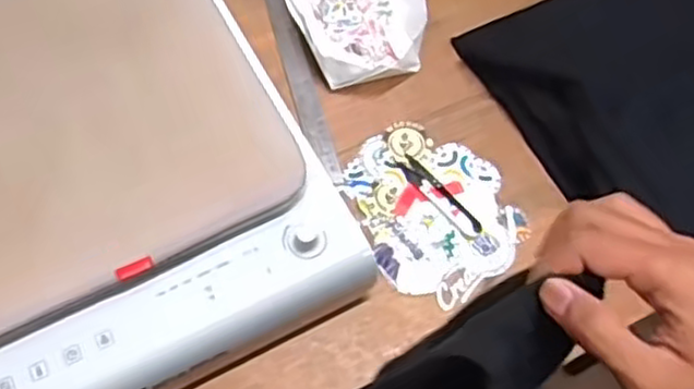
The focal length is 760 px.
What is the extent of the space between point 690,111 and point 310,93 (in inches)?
16.48

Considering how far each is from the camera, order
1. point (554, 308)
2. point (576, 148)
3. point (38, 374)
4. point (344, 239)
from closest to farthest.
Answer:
point (554, 308), point (38, 374), point (344, 239), point (576, 148)

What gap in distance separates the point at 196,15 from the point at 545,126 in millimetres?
400

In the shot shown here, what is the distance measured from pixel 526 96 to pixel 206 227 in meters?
0.389

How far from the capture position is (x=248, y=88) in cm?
77.8

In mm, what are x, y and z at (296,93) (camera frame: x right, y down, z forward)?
(-60, -119, 887)

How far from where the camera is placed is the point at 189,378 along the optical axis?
71.7 centimetres

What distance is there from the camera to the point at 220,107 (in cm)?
77.1

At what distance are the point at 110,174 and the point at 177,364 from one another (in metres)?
0.193

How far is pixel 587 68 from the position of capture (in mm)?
860

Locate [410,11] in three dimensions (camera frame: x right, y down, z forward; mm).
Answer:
(79, -230, 948)

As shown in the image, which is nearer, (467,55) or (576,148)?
(576,148)

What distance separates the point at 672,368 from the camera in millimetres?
350

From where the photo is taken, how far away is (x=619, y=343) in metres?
0.351

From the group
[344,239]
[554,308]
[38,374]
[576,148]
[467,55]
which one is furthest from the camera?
[467,55]

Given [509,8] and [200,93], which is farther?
[509,8]

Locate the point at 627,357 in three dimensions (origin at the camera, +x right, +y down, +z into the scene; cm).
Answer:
(12.2, 7.0, 35.0)

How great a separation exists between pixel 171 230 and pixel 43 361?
0.534 feet

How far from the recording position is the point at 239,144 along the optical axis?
30.13 inches

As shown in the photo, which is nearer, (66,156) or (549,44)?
(66,156)

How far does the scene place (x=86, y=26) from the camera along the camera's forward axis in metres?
0.759

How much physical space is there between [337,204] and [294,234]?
0.177ft

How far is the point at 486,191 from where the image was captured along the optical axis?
0.855 m
